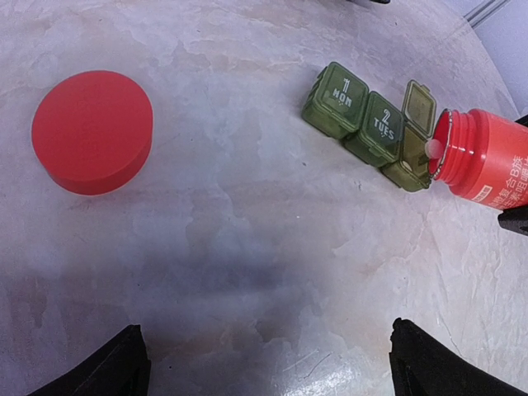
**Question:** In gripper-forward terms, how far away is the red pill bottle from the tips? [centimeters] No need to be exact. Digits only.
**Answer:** 5

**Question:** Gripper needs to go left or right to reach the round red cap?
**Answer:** left

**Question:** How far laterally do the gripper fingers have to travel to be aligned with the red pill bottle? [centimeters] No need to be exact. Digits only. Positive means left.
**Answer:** -10

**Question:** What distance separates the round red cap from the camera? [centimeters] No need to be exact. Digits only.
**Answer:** 10

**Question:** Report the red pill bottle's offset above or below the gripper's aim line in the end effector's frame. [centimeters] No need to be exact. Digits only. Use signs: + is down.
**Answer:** -5

